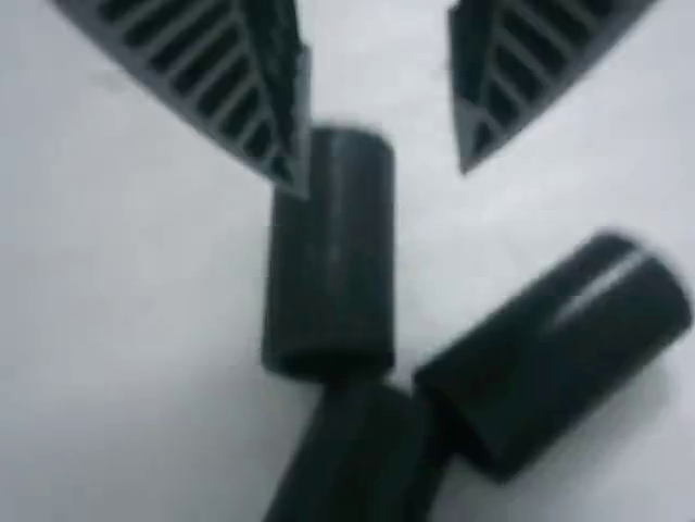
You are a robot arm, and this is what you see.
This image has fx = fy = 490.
- depth order pixel column 639, row 197 vs pixel column 49, row 337 - farther: pixel column 49, row 337
- nearer to lens (the black sleeve at column 331, row 262 / pixel column 522, row 119): pixel column 522, row 119
- pixel column 458, row 260/pixel column 617, row 349 closer to camera: pixel column 617, row 349
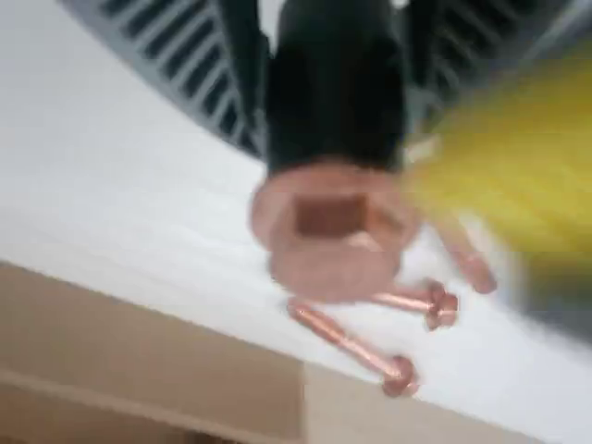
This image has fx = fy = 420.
- nearer to lens (pixel column 416, row 386 / pixel column 92, row 148): pixel column 416, row 386
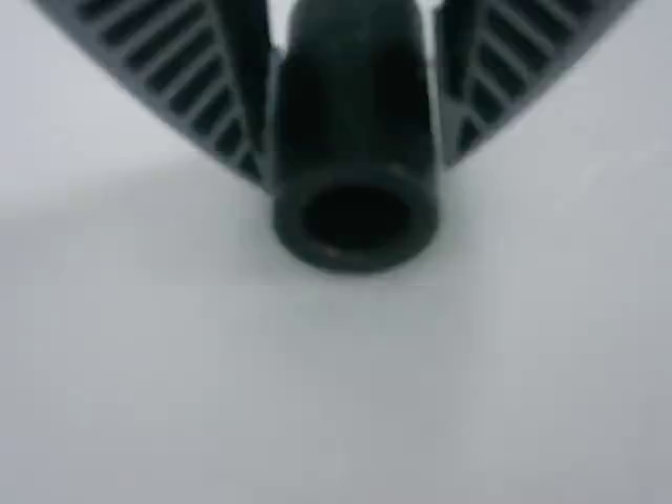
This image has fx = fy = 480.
- nearer to lens (pixel column 505, row 200 / pixel column 297, row 436): pixel column 505, row 200
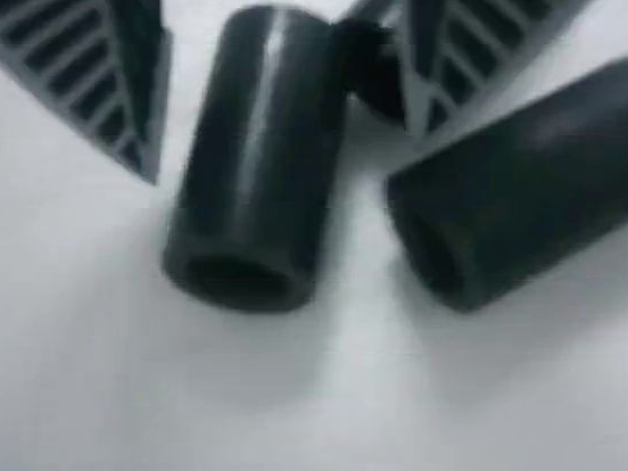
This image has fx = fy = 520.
- nearer to lens (pixel column 584, row 310 / the black sleeve at column 255, row 155): the black sleeve at column 255, row 155
